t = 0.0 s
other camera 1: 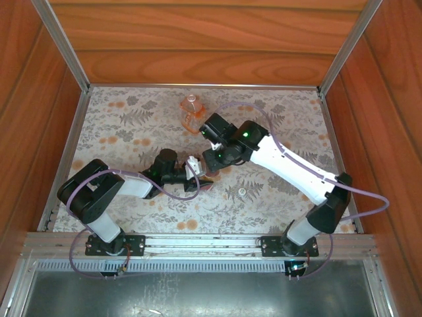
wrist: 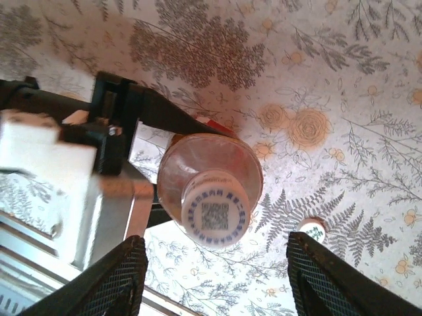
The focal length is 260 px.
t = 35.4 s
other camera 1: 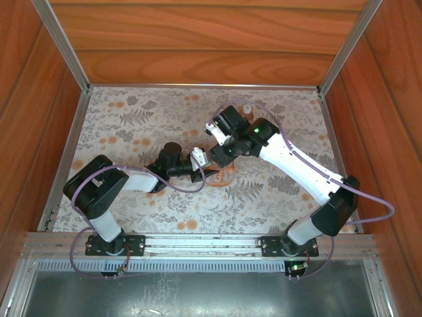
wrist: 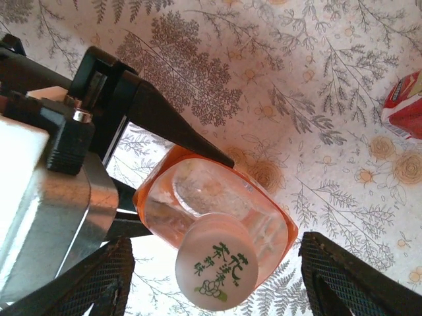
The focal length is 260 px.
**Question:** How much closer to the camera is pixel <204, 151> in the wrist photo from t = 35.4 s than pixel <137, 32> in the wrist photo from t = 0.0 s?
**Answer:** 0.134 m.

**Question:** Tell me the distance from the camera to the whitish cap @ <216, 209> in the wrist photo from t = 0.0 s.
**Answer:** 0.109 m.

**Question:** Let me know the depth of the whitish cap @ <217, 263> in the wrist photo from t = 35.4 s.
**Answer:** 0.091 m.

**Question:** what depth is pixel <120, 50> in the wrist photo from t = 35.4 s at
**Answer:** 0.292 m.

